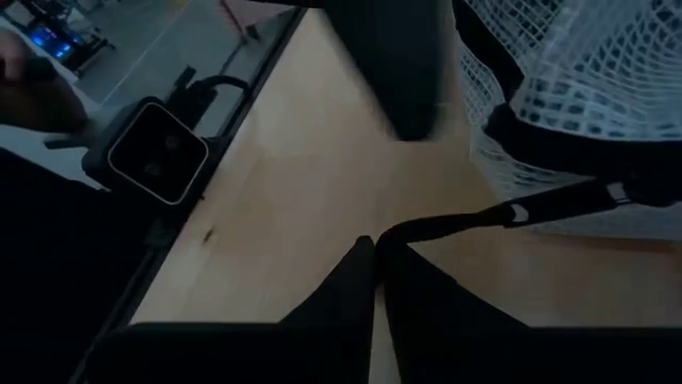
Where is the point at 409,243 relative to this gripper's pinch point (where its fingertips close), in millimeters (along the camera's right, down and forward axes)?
(13, -1, 13)

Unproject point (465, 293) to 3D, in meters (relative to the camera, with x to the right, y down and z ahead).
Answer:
(0.024, 0.020, 0.068)

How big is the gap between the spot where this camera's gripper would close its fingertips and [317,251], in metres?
0.04

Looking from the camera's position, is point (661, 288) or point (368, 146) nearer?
point (661, 288)

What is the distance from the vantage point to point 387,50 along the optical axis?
66 mm

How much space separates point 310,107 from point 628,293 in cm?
16.5

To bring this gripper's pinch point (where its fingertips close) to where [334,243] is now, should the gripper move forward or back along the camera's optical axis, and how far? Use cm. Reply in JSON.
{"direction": "forward", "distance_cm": 2.9}

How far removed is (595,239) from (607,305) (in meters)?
0.02

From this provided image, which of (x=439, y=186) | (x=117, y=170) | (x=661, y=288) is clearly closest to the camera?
(x=661, y=288)

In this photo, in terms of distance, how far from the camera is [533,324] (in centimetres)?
9.5

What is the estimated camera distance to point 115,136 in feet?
0.54

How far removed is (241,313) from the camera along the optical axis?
139 millimetres

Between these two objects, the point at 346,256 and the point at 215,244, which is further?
the point at 215,244

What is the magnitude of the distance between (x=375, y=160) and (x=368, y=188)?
0.01 metres

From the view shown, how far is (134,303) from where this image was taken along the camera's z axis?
17.0cm

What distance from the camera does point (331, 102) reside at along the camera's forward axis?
19.5 cm

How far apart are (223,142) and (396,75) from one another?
180mm

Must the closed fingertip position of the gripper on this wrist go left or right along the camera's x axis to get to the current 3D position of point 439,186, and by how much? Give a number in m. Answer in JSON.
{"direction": "right", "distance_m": 0.026}

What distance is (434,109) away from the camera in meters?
0.07

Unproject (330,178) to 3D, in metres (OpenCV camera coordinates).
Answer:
(-0.006, -0.007, 0.161)

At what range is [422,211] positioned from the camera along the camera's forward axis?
0.424 ft

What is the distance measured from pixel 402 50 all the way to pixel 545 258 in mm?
77

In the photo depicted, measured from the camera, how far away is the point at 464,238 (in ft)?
0.38

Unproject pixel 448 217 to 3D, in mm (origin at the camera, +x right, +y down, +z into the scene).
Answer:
(37, 8, 122)

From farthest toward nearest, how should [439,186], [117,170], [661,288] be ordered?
[117,170] > [439,186] > [661,288]

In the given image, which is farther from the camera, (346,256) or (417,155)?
(417,155)

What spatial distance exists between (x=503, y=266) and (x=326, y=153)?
0.10 m
